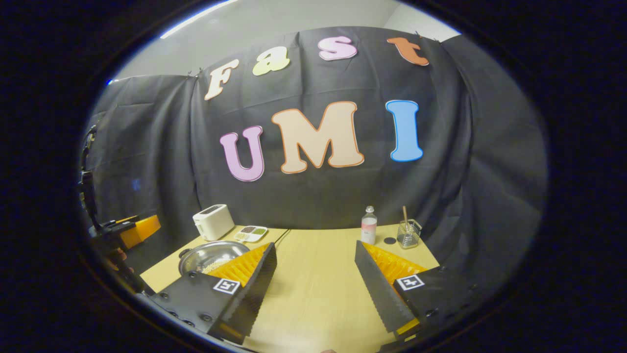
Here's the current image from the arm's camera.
What distance is there between the wooden table at (318, 275) and the bottle at (369, 225)? Report lengths in centimetres. Tell me briefly.

Around 27.4 cm, point to point.

How far apart are pixel (271, 165) and the pot at (211, 256) in real space, point to point? Report lengths in centimetres. Tell me briefly.

I'd say 52.1 cm.

Please tell me whether the wooden table at (318, 275) or the bottle at (369, 225) is farther from the camera. Tell me briefly.

The bottle lies farther out.

which of the pot at (211, 256) and pixel (430, 166) does the camera see from farther away
Tell me briefly.

I'd go with pixel (430, 166).

How far into the scene is pixel (304, 220), counting from the camera? Report lengths in centimetres. Tell me briefly.

Maybe 76.3 cm.

Need depth of pixel (225, 253) from the camera. Report lengths in centimetres. Tell me briefly.

46.5 cm, roughly.

